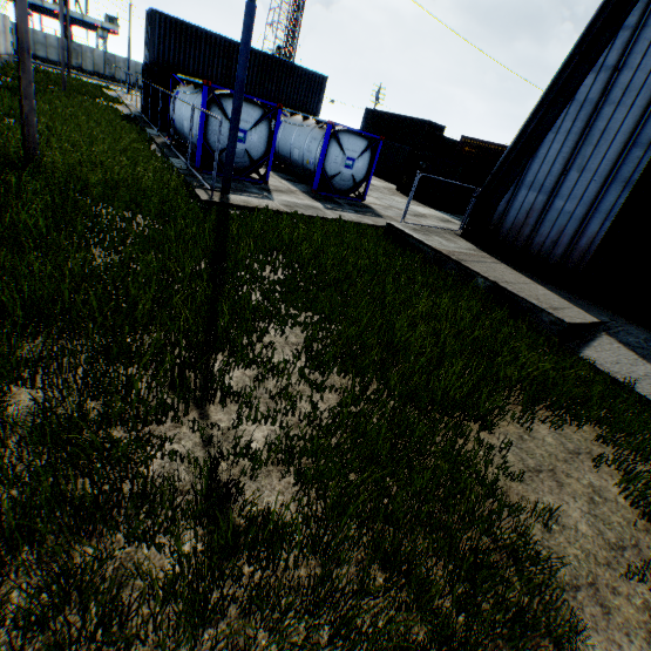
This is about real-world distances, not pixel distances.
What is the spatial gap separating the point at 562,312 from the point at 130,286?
8889 mm

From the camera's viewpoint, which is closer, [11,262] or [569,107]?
[11,262]

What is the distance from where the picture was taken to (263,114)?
14381 mm

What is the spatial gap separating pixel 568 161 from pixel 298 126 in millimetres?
12361

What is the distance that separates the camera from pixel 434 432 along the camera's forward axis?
181 inches

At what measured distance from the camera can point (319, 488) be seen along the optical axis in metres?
3.51

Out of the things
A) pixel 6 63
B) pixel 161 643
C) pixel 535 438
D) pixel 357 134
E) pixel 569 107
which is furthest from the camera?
pixel 6 63

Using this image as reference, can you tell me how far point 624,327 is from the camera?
29.3 ft

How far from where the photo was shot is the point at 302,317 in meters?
6.57

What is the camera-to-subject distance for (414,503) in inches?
135

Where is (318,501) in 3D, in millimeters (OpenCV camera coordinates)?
(-59, 1614, 3517)

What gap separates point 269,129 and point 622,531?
1568cm

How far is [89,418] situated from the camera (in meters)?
3.43

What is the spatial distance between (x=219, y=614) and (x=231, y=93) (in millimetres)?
15455

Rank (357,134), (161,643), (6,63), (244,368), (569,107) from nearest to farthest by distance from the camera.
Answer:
(161,643)
(244,368)
(569,107)
(357,134)
(6,63)

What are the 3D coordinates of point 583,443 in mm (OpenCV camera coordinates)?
(3759, 1712, 5411)

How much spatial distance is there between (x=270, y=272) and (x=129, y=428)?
4.69m

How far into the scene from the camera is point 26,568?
2403 millimetres

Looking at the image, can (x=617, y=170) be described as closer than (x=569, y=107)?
Yes

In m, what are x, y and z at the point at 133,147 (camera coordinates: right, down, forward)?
(-7.17, -6.70, 14.04)

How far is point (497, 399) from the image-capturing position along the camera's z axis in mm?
5328

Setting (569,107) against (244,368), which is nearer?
(244,368)

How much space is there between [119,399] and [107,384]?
825 mm
